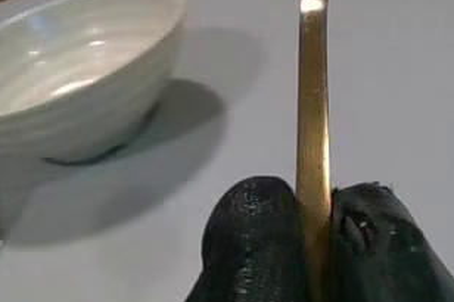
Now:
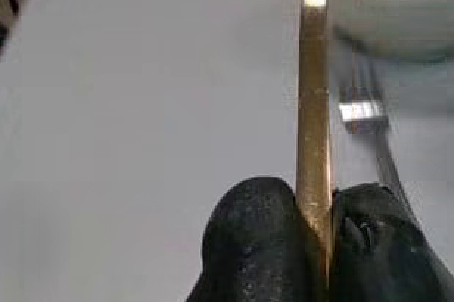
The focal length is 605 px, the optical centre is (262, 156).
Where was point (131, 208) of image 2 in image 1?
out of view
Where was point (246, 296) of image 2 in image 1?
on the gripper
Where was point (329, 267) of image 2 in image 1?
on the gripper
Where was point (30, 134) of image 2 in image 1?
out of view
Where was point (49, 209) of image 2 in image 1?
out of view
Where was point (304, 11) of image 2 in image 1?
moved
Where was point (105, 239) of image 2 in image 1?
out of view
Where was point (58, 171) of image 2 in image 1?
out of view
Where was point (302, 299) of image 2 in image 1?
on the gripper
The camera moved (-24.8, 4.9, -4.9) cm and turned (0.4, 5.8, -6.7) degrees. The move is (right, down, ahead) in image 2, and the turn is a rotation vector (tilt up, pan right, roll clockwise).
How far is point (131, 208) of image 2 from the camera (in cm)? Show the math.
In image 1: out of view, so can't triangulate
Depth ≈ 30.7 cm
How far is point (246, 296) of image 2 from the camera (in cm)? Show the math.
In image 1: it moves with the camera, so can't triangulate
Depth ≈ 6.7 cm
